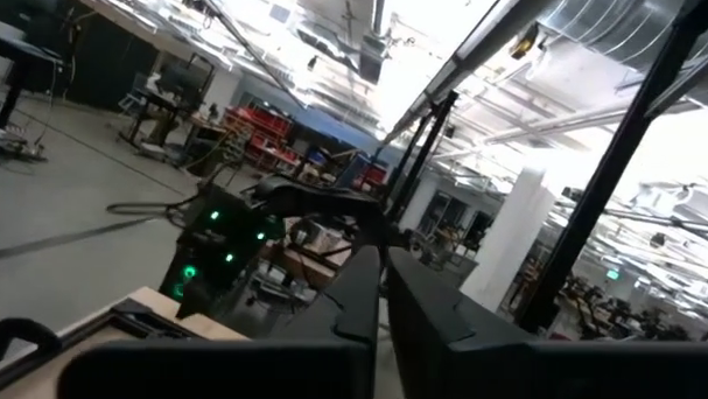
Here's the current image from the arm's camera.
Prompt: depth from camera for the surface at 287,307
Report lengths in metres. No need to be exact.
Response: 2.7

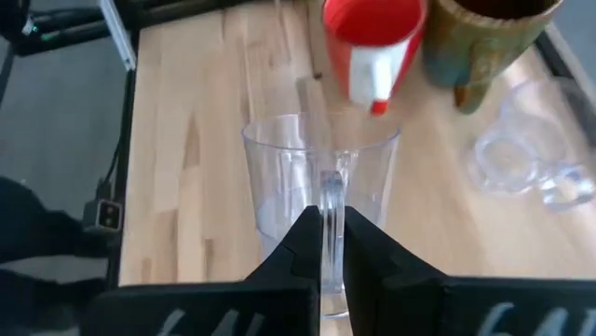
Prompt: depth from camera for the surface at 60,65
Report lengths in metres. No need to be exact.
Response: 0.6

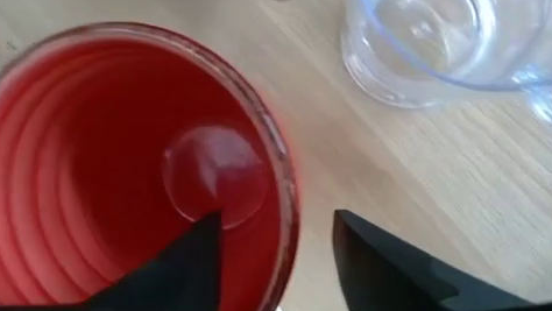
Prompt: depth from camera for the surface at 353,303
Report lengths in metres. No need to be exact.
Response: 0.1

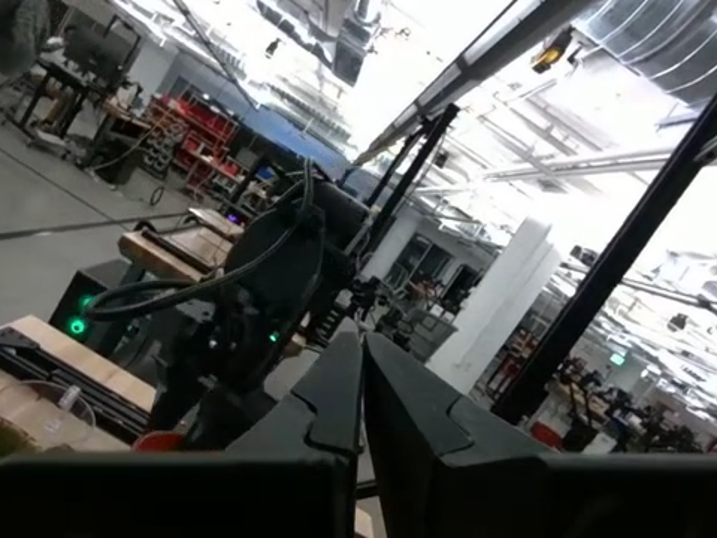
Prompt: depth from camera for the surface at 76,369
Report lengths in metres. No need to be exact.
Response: 0.8

